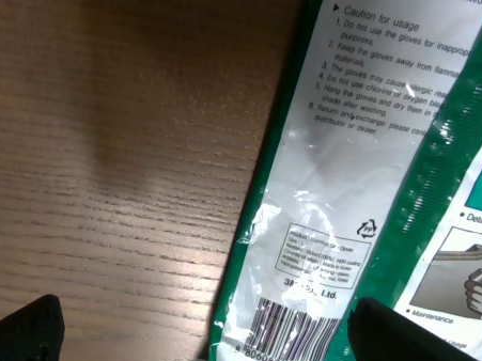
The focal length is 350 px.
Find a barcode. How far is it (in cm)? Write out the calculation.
Pixel: (291, 336)
Edges: (252, 324), (328, 345)
Size in the image = √((328 - 252)² + (345 - 324)²) = 79 px
Real size ≈ 3.5 cm
Distance = focal length · real size / size in the image = 350 · 3.5 / 79 = 15.5 cm
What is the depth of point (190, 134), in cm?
13.2
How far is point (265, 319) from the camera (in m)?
0.15
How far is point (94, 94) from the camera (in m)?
0.13
